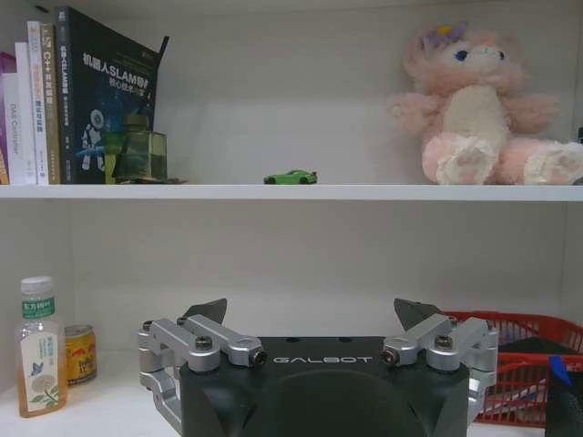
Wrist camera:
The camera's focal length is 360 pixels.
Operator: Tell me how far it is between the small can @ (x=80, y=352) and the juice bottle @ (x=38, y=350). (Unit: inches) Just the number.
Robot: 3.9
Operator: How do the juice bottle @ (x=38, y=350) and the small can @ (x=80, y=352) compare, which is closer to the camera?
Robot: juice bottle
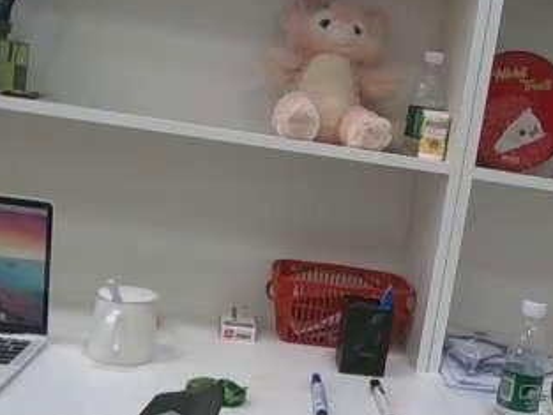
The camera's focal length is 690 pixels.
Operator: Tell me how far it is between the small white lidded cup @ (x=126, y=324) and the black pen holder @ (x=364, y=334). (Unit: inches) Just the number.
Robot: 13.9
